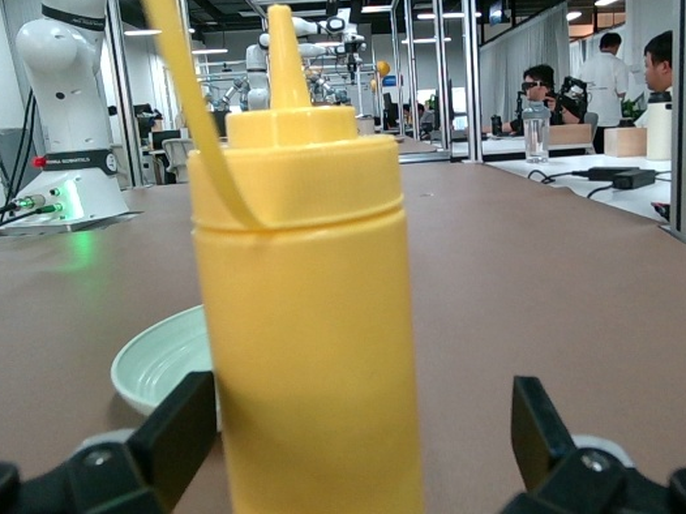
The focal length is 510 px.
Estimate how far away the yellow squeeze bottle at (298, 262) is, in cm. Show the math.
Physical size ≈ 5.7 cm
Edges: (199, 270), (406, 255)
Size in pixels = √((406 - 199)² + (270 - 255)²) = 208 px
Depth = focal length × physical size / size in pixels = 510 × 5.7 / 208 = 14.0 cm
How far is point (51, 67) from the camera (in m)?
0.928
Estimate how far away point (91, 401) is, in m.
0.327
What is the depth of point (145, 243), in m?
0.801
